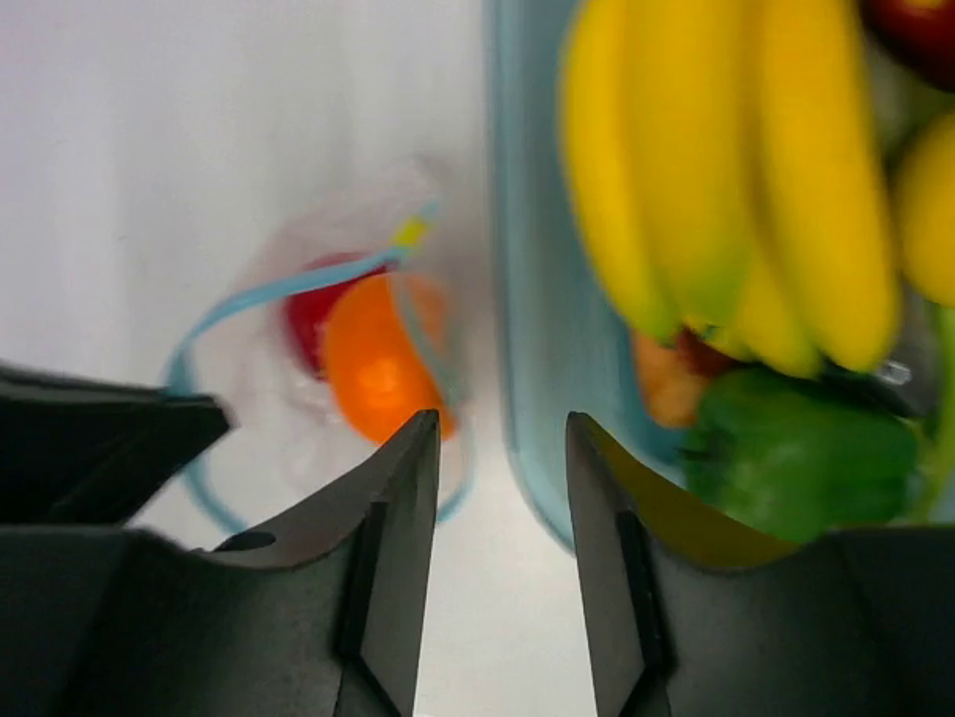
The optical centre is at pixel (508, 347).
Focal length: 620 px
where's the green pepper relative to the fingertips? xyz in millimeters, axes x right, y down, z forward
114, 24, 86
